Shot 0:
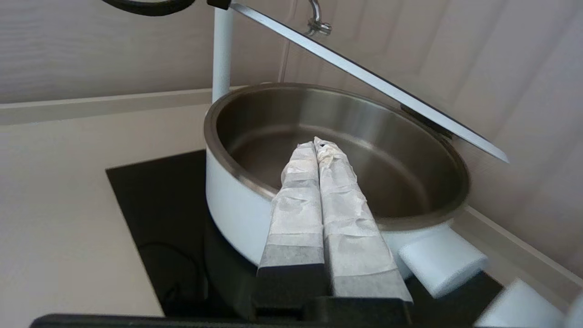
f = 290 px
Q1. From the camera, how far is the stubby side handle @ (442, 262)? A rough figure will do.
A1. 246mm.

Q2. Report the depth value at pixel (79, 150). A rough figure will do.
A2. 426mm.

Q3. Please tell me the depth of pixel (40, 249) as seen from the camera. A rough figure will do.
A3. 284mm.

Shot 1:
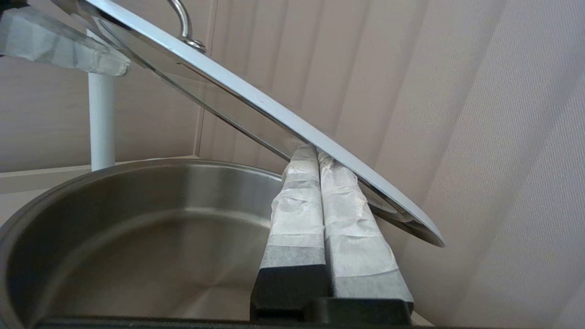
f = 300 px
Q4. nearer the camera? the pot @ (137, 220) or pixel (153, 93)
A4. The pot @ (137, 220).

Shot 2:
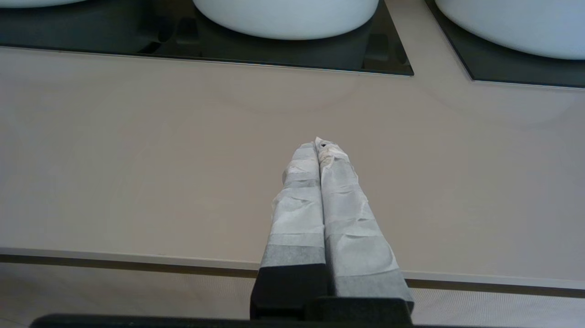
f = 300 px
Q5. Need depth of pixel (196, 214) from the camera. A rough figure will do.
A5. 250mm.

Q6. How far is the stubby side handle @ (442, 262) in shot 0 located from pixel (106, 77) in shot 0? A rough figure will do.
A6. 613mm.

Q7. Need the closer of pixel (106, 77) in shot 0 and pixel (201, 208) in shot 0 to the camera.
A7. Pixel (201, 208) in shot 0.

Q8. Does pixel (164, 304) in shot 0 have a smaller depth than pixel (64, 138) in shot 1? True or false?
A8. True.

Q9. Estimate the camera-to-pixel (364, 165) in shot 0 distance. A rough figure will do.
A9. 480mm.

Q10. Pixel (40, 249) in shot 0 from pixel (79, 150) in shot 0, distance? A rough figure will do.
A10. 189mm.

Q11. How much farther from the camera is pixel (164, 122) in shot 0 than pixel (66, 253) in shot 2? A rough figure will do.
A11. 306mm.

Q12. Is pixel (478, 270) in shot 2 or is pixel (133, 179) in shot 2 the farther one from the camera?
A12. Pixel (133, 179) in shot 2.

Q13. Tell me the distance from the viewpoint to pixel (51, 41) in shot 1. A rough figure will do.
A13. 193mm.

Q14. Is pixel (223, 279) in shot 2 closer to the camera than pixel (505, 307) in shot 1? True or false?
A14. True.

